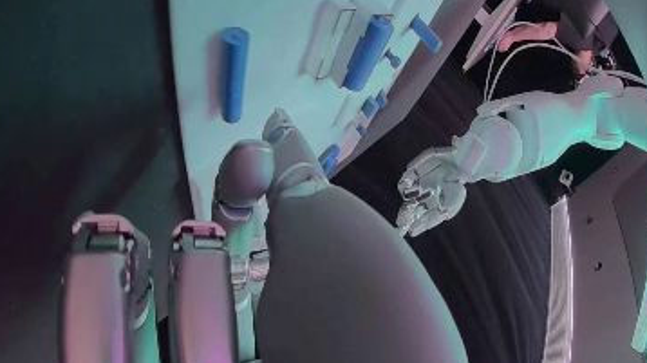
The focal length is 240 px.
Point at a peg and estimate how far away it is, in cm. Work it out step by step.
Location: (234, 74)
Opposite edges: (234, 27), (234, 121)
Size in the image = 121 - 27 = 94 px
True size ≈ 4.6 cm
Distance = focal length * true size / size in the image = 240 * 4.6 / 94 = 11.7 cm
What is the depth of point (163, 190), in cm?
17.3
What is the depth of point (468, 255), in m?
1.127
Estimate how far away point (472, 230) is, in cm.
119.9
